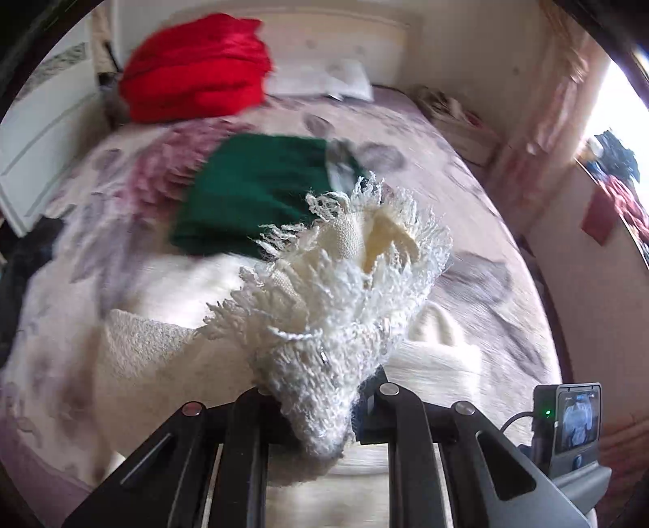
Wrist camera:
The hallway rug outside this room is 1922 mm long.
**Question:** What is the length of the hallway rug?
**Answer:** 1922 mm

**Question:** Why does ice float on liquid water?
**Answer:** Ice is less dense than liquid water because water expands as it freezes.

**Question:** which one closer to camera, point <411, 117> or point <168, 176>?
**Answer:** point <168, 176>

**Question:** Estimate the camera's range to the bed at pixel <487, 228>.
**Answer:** 47.6 cm

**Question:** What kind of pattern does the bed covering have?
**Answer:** It has a floral pattern in muted purple and grey tones.

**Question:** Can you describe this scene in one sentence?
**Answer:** A black gripper holds up a fringed, cream-coloured fabric item over a bed where other folded clothes are lying, with a curtain and a bright window on the right.

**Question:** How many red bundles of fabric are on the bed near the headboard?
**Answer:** There is one.

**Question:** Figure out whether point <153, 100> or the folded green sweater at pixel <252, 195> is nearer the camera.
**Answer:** the folded green sweater at pixel <252, 195>

